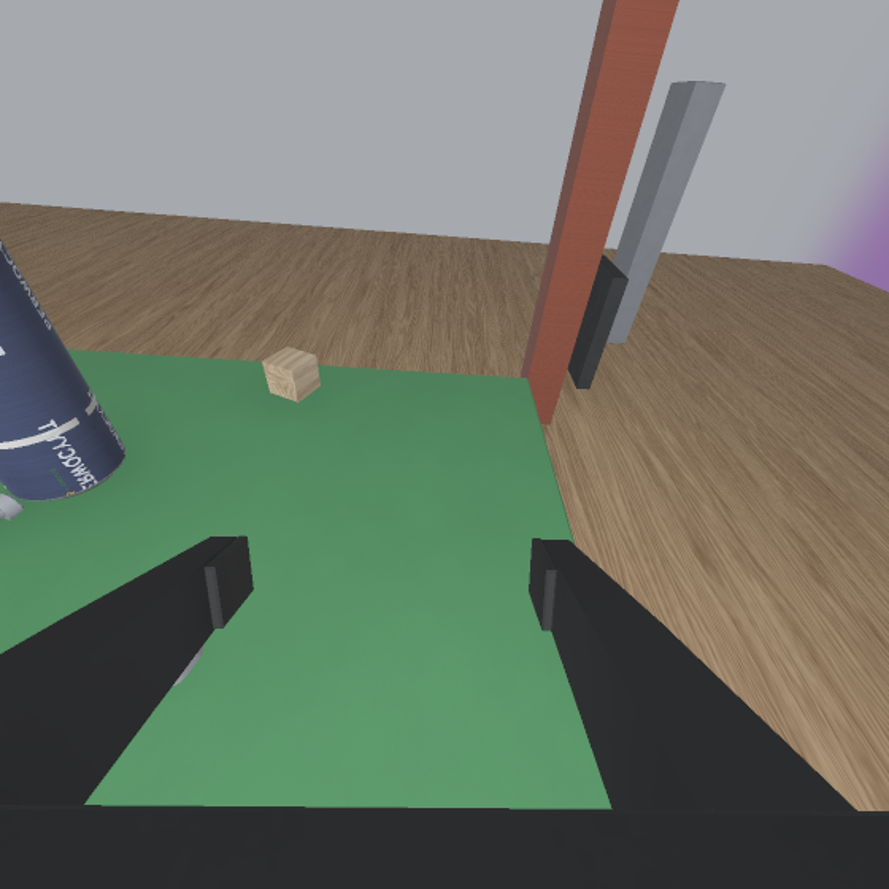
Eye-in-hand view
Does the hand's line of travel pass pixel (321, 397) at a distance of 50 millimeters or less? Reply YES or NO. NO
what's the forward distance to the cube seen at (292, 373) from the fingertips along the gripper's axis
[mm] 195 millimeters.
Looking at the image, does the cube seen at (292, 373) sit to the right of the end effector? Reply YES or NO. NO
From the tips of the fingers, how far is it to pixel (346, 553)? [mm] The gap is 113 millimeters.
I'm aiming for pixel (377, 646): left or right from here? Left for pixel (377, 646).
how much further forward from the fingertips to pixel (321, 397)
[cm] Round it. 21 centimeters in the pointing direction.
